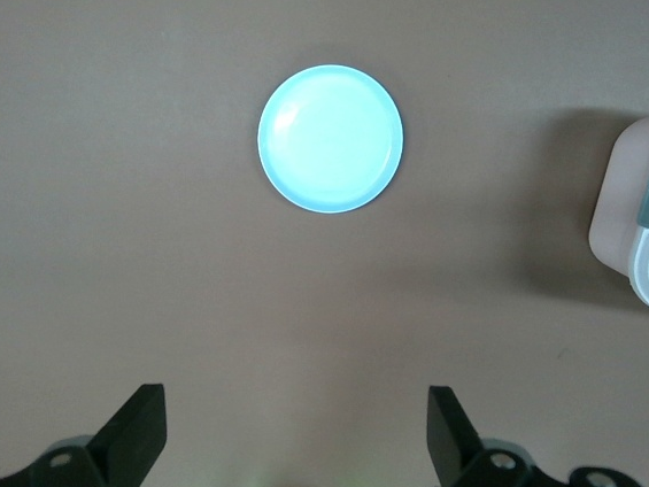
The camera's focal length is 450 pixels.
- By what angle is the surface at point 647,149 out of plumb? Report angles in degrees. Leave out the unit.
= 8
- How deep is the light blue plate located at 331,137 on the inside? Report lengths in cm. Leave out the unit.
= 0.9
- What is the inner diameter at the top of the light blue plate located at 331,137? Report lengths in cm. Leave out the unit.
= 16.9
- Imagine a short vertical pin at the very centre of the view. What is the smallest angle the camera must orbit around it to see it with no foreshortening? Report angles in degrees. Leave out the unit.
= 78
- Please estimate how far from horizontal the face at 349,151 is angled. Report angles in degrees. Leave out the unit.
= 1
